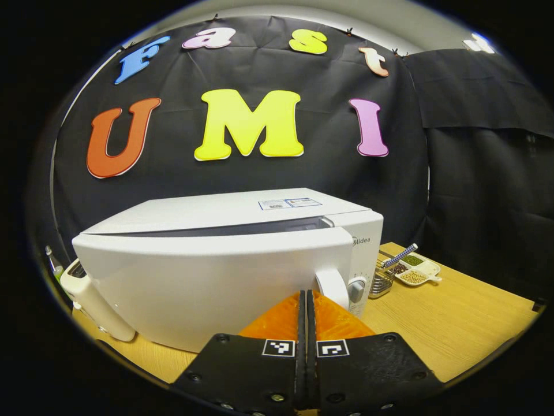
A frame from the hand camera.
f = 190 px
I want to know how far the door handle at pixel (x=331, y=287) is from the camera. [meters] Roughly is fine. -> 0.12 meters.
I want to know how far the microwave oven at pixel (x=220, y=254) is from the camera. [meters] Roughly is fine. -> 0.12 meters.
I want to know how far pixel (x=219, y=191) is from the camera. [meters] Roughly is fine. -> 0.51 meters.
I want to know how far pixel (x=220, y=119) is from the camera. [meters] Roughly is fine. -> 0.48 meters.
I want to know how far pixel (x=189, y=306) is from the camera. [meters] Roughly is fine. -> 0.13 meters.
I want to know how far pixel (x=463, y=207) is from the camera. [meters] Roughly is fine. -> 0.52 meters.
